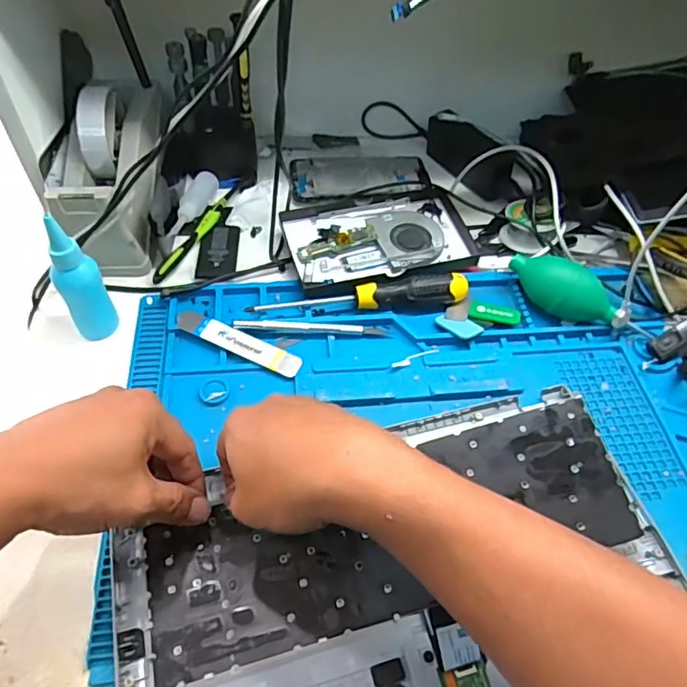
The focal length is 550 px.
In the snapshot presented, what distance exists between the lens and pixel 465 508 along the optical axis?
254 mm

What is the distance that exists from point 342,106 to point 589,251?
1.095ft

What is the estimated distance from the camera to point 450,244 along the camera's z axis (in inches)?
21.92

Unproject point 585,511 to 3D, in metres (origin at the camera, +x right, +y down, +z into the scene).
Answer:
(0.163, 0.113, 0.369)

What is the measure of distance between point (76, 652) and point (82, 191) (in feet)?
1.12

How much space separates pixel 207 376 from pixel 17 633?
0.21 meters

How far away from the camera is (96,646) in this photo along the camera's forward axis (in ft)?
1.10

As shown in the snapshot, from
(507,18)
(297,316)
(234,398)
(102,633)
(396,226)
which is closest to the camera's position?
(102,633)

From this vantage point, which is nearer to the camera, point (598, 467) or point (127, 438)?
point (127, 438)

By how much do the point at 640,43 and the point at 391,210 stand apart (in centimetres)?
34.1

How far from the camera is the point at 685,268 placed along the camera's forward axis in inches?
19.79

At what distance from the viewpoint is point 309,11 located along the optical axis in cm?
60.1

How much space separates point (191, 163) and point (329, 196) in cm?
14.8

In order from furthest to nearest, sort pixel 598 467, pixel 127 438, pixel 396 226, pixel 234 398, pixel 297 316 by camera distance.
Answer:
1. pixel 396 226
2. pixel 297 316
3. pixel 234 398
4. pixel 598 467
5. pixel 127 438

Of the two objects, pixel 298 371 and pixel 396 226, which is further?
pixel 396 226

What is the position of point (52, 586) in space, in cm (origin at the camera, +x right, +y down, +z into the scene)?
(-18.9, 15.7, 35.5)

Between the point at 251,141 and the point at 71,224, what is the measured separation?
0.756 ft

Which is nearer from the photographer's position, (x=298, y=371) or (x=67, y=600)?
(x=67, y=600)

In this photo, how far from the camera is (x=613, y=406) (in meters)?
0.46

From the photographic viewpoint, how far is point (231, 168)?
598mm

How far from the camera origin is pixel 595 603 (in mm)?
226

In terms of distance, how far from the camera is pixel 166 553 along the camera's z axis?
364mm

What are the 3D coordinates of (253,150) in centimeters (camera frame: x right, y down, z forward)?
(-10.2, -21.8, 61.9)
